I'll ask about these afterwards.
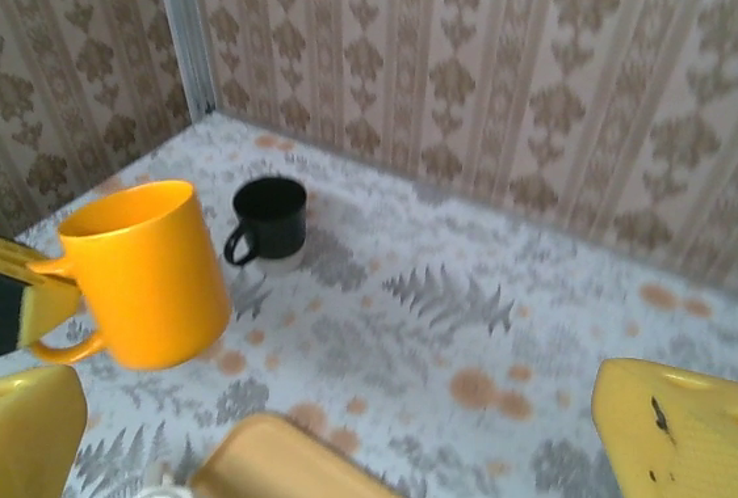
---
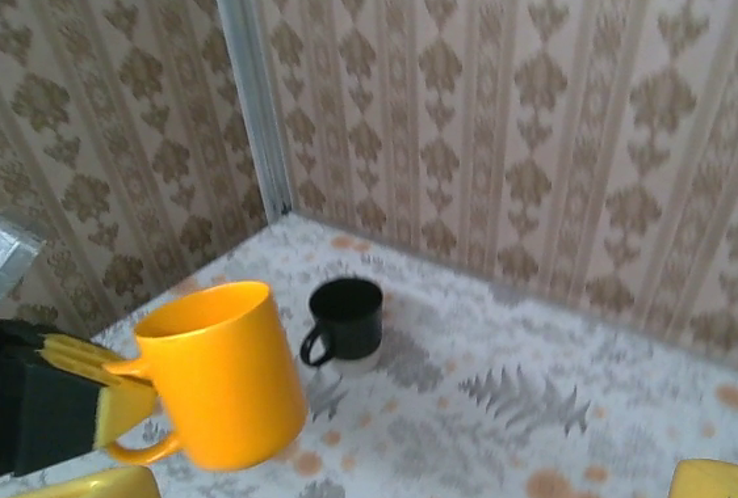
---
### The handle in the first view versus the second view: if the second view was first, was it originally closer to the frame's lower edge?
Yes

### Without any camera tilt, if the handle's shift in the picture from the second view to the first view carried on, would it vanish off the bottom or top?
Top

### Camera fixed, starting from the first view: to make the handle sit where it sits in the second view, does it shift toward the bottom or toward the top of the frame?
Toward the bottom

